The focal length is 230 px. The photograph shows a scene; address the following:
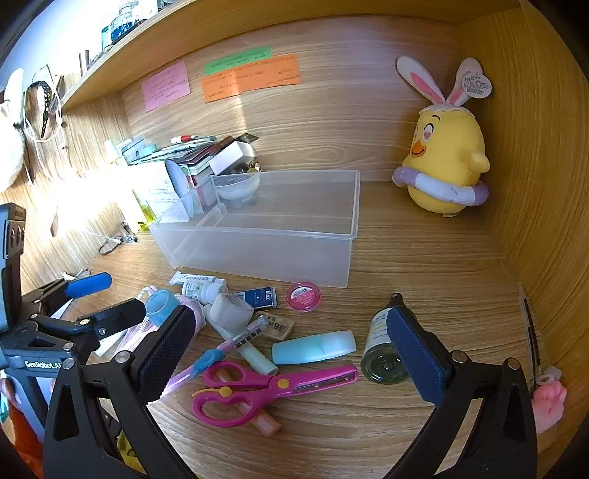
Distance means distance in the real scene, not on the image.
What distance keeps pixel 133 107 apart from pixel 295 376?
2.117 feet

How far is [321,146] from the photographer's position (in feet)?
1.33

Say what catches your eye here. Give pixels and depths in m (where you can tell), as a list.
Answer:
- yellow chick plush (445, 162): 0.236 m
- clear plastic bin (258, 254)
- dark glass bottle (379, 350)
- light blue marker (313, 350): 0.170 m
- pink round pot (303, 296): 0.223 m

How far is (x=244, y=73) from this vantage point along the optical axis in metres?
0.33

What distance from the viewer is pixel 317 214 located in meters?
0.34

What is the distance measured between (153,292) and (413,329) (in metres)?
0.28

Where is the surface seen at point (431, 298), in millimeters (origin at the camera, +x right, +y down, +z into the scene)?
(145, 55, 199)

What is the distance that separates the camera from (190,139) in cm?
42.2

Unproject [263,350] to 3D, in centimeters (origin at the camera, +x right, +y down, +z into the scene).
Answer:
(-2.5, 9.5, 19.0)

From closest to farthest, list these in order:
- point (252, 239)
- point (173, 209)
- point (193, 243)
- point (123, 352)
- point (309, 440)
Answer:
1. point (123, 352)
2. point (309, 440)
3. point (252, 239)
4. point (193, 243)
5. point (173, 209)

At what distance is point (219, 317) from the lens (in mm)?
186

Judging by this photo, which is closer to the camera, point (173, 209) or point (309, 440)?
point (309, 440)

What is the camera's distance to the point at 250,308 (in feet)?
0.68

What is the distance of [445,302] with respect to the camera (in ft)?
0.63

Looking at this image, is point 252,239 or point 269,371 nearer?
point 269,371

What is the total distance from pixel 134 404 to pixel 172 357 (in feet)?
0.12

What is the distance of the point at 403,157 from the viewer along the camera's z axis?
1.251 feet

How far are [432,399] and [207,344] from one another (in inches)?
7.92
